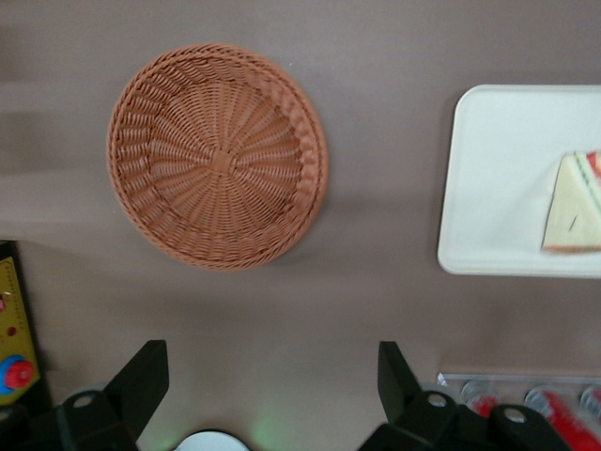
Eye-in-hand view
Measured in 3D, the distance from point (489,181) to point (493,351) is 284 mm.
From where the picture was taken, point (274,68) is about 433 mm away.
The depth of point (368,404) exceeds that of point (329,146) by 123 mm.
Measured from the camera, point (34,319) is 622 mm away.
